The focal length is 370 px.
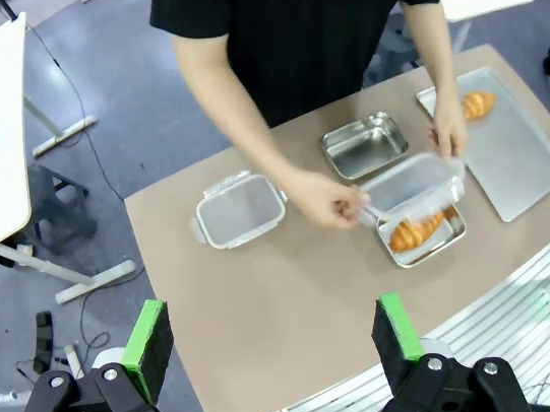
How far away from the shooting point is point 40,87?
2254 mm

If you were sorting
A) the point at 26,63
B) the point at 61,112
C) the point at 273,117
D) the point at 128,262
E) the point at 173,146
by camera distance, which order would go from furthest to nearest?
the point at 26,63 → the point at 61,112 → the point at 173,146 → the point at 128,262 → the point at 273,117

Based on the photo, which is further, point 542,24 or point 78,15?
point 78,15

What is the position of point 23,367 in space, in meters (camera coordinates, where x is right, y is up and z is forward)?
(-1.385, -0.898, 1.558)

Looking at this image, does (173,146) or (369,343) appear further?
(173,146)

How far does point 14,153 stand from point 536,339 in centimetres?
165.8

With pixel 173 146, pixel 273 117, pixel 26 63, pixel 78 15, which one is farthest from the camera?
pixel 78 15

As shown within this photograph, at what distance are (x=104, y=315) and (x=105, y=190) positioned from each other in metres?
0.686

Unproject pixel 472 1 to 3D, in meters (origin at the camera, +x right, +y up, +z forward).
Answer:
(0.718, 0.743, 1.058)

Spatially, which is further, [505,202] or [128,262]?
[128,262]

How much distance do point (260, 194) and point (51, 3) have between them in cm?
345.9

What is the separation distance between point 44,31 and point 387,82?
306.6 centimetres

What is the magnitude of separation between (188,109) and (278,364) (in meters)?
1.683

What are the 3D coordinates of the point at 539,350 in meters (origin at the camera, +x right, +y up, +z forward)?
(0.728, -0.399, 0.772)

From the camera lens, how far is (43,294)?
1712 millimetres

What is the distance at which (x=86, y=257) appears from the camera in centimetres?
178.5

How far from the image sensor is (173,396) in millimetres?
1506

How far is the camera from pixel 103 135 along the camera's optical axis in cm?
203.4

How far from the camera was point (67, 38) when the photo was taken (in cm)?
244.0

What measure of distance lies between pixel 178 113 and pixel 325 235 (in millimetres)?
1532

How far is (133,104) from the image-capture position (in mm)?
2100

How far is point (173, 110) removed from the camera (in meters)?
2.055

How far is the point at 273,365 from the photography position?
0.712m
